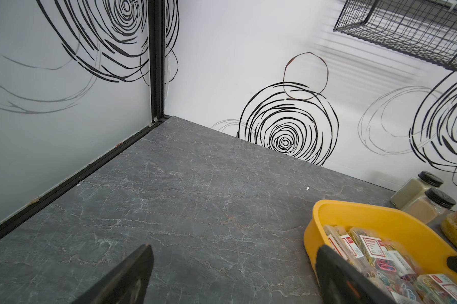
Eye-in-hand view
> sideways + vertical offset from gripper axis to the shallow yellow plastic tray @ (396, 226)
31.4 cm to the right / 17.9 cm down
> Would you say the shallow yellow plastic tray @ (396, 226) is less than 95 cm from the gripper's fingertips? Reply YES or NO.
YES
